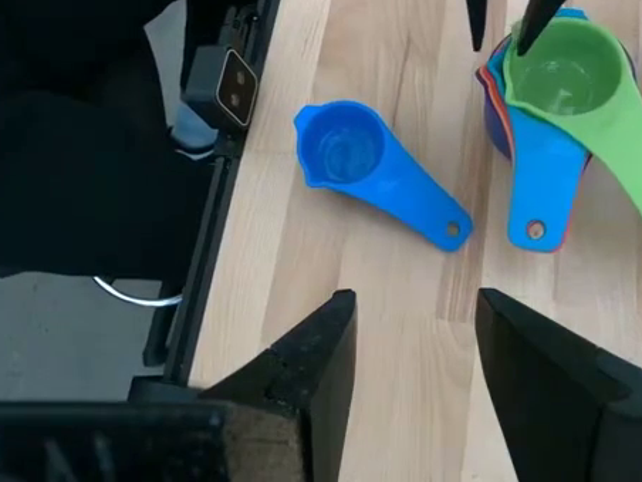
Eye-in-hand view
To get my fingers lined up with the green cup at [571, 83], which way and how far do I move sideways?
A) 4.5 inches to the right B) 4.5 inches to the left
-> A)
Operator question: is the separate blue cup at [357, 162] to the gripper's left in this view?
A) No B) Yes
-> B)
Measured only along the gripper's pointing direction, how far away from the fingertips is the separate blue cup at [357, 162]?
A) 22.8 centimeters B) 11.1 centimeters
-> A)
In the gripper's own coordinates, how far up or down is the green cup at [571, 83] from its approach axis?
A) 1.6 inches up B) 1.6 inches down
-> A)
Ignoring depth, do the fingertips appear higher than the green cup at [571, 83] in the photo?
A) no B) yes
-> A)
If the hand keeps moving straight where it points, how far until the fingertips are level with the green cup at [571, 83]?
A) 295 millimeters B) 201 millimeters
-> B)
